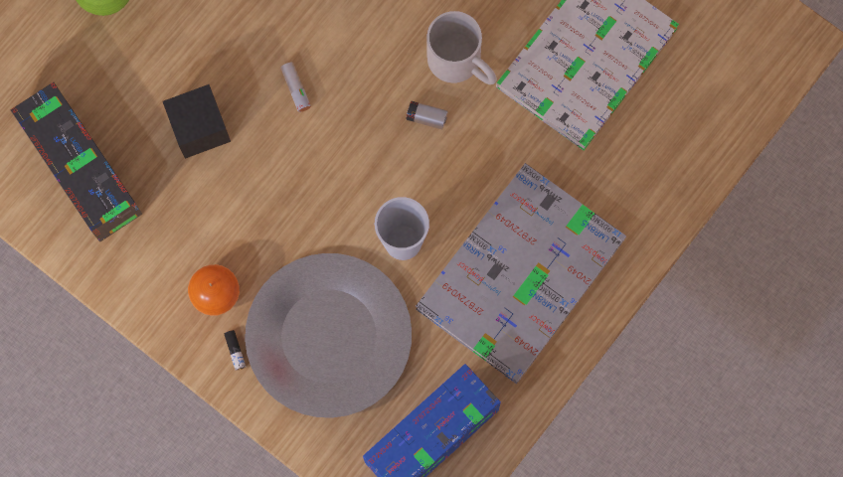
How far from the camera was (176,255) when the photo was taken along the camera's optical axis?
2.546m

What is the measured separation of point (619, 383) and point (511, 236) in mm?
836

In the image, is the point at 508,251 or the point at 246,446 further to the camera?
the point at 246,446

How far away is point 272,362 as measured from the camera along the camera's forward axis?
2.505 metres

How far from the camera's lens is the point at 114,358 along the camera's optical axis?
3.308 m

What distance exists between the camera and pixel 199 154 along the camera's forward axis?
2575 mm

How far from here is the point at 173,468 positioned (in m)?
3.268

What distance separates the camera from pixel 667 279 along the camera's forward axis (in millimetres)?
3330

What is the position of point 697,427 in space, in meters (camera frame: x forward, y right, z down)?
(3.276, 0.460, 0.316)

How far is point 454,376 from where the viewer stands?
2.418m

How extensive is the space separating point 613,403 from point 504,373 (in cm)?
81.3

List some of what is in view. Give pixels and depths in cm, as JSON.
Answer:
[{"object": "cup", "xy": [402, 227], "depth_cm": 254.8}, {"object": "plate", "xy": [328, 335], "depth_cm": 251.9}]

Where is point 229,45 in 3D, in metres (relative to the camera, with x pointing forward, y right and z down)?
(2.607, -0.255, -0.257)

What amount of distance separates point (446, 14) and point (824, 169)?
1.084 meters

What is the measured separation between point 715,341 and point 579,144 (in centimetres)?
84.5

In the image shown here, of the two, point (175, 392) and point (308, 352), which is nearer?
point (308, 352)

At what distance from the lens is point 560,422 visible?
10.759 feet
